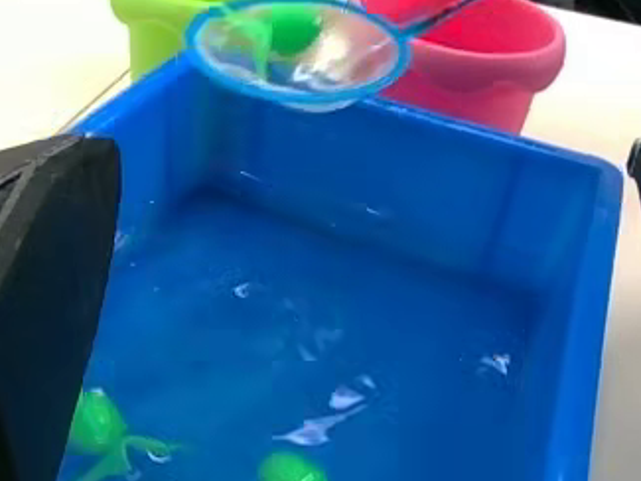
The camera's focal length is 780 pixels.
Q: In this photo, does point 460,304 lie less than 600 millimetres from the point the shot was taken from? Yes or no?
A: yes
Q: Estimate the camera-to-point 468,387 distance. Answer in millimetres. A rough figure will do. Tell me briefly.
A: Around 295 millimetres.
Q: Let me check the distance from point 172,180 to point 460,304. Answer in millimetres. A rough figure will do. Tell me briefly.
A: Straight line: 138 millimetres.
